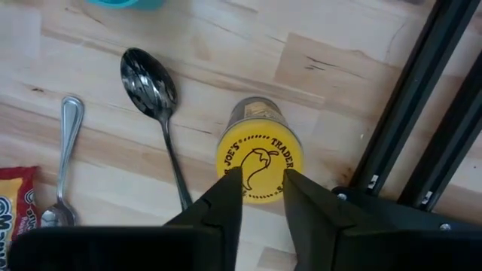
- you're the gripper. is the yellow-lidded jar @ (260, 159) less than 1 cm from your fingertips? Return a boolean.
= False
